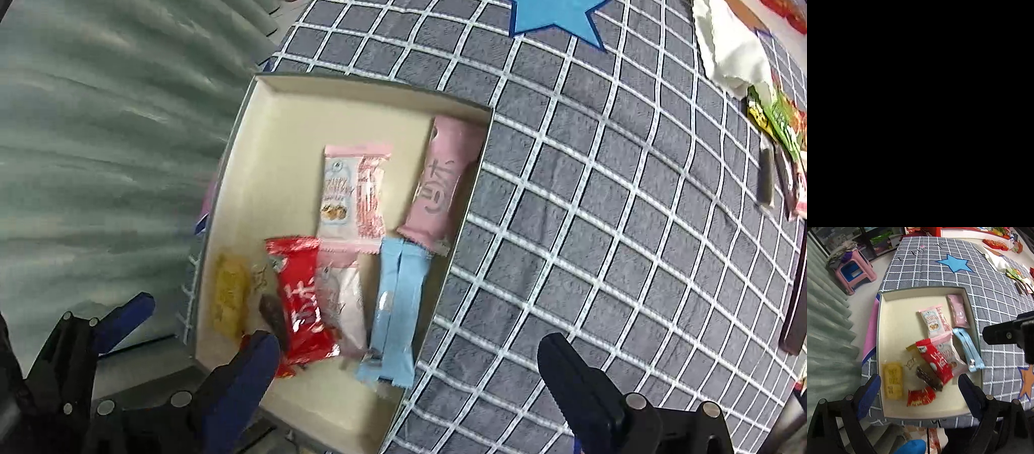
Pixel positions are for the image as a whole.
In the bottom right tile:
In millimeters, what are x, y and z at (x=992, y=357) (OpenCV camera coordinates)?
(171, 39, 214)

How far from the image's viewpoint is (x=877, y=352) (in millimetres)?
199

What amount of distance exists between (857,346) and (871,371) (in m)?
0.715

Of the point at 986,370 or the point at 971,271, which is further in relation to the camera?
the point at 971,271

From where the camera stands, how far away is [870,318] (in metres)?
0.250

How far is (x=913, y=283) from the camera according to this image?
268 mm

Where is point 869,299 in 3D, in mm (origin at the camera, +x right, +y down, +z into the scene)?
(-491, -398, 907)

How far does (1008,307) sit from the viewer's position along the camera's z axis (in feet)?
0.791

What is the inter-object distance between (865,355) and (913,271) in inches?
10.89

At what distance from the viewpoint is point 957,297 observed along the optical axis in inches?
9.55

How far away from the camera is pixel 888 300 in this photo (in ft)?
0.834

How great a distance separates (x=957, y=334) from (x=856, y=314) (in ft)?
3.218

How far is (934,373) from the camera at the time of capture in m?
0.208

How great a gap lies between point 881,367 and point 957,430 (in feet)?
0.763

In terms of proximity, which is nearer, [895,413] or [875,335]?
[895,413]

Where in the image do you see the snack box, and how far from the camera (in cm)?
(922, 414), 19.0 cm

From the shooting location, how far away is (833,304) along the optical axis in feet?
1.980
